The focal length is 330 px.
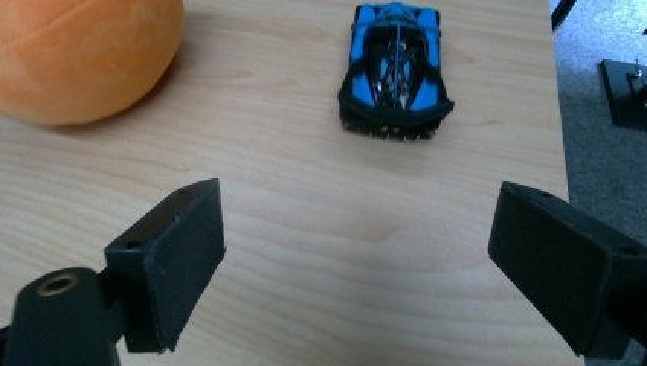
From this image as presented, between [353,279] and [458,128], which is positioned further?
[458,128]

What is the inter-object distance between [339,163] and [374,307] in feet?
0.288

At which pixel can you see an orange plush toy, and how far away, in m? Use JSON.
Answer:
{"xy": [81, 52], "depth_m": 0.176}

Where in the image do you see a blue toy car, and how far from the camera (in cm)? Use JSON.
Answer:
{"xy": [395, 69], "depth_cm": 21.3}

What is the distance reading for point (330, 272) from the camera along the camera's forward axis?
6.81 inches

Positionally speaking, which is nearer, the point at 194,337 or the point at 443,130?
the point at 194,337

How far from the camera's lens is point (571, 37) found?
1.222 m

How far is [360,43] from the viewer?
9.29 inches

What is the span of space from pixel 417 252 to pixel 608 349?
0.366 feet

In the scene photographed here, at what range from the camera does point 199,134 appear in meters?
0.226

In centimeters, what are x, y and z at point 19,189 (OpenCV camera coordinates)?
(-18.9, 0.5, 20.5)

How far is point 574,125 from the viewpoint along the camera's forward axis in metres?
1.001

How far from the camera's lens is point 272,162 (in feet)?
0.694

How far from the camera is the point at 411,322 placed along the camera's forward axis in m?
0.159

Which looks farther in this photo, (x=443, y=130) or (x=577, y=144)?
(x=577, y=144)

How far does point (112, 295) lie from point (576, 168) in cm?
114.0

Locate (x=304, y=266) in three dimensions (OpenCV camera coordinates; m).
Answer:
(-0.010, 0.044, 0.175)

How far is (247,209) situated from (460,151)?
0.452ft

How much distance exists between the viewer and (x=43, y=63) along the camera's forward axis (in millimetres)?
170
